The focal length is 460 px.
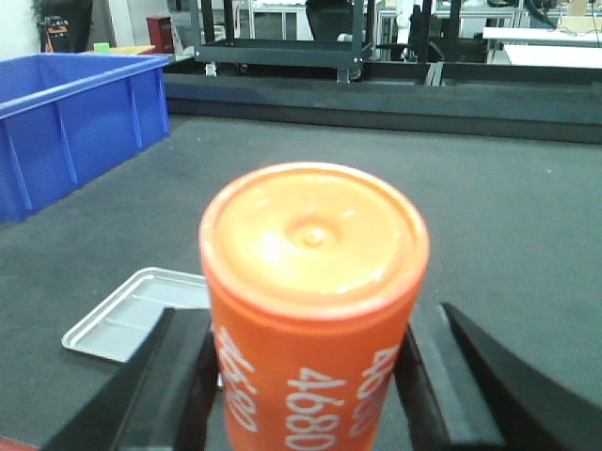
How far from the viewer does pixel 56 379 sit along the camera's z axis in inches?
17.05

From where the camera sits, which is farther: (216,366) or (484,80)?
(484,80)

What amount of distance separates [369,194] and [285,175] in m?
0.02

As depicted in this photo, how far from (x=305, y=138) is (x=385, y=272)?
0.95 metres

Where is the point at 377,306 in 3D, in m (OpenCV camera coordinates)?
(0.013, 0.017, 0.081)

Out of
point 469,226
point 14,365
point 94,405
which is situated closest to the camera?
point 94,405

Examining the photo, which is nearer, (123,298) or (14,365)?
(14,365)

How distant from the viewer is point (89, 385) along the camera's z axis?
0.42 metres

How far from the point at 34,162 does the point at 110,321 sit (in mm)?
346

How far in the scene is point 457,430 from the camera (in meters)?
0.07

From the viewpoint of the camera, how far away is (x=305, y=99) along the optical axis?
109.5 centimetres

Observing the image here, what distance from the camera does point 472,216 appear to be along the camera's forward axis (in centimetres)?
69.7

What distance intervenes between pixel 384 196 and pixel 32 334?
0.50m

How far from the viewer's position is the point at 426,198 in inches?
29.70

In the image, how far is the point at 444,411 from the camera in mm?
79

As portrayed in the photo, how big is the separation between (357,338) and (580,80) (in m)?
1.88

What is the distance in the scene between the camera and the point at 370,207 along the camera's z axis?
0.10 metres

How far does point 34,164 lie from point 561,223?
0.78m

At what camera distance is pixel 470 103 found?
990 millimetres

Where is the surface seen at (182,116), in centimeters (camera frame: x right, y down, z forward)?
(-30.2, -23.8, 118.7)

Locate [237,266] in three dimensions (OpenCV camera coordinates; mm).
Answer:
(-12, 10, 85)

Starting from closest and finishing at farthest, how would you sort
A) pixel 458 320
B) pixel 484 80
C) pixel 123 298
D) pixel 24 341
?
pixel 458 320
pixel 24 341
pixel 123 298
pixel 484 80

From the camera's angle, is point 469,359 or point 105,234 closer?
point 469,359
